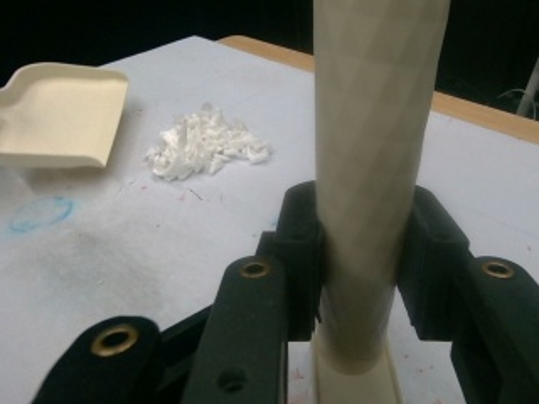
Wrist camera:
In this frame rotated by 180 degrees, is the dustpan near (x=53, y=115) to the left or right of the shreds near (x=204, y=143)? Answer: Right.
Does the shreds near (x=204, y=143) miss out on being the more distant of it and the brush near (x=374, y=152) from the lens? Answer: No.
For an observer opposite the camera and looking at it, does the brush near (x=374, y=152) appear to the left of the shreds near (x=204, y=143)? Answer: Yes.
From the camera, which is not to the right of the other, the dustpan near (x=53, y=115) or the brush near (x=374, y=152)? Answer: The dustpan.
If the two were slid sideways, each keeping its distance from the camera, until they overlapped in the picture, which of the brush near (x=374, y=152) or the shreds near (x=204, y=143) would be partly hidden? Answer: The shreds.
